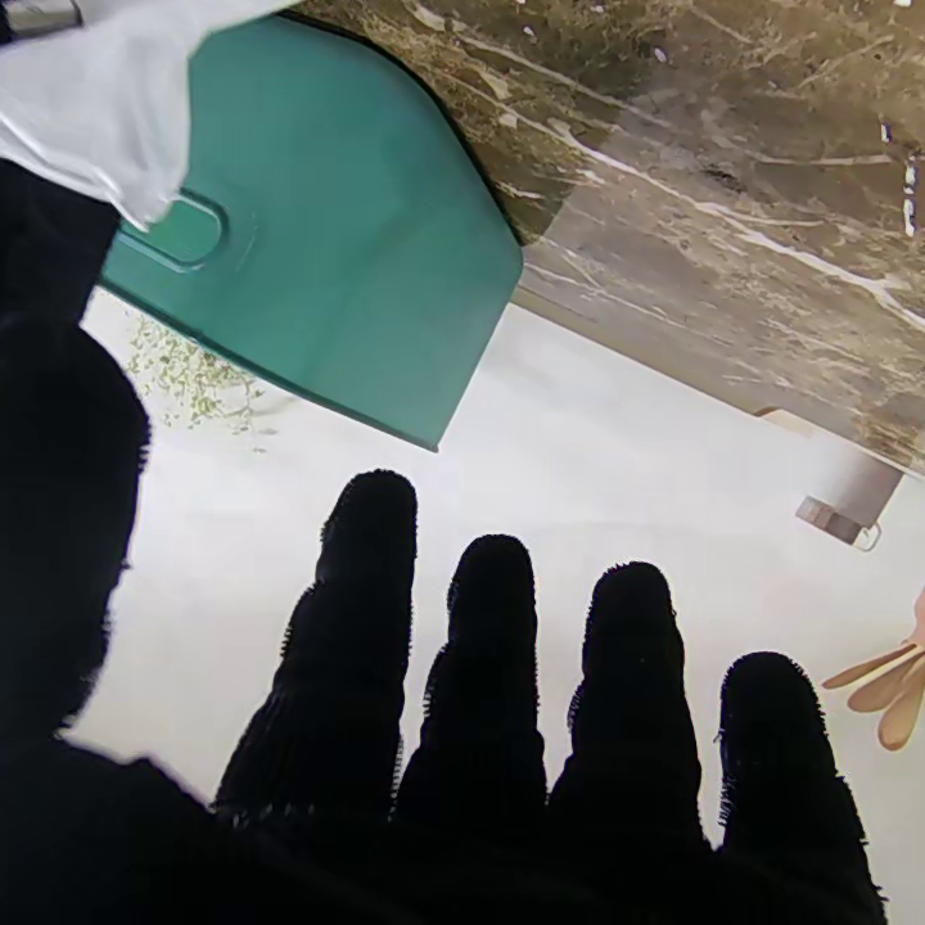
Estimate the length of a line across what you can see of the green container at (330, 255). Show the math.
Real size ≈ 14.5 cm
Opposite edges: (256, 374), (404, 70)
Size in pixels = √((404 - 256)² + (374 - 70)²) = 338 px
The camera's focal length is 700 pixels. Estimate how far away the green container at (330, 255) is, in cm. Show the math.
Depth = focal length × real size / size in pixels = 700 × 14.5 / 338 = 30.0 cm
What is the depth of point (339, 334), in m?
0.32
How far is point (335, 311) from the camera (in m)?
0.31
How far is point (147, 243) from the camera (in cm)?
29.5
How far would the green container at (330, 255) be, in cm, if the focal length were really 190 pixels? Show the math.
Depth = focal length × real size / size in pixels = 190 × 14.5 / 338 = 8.2 cm
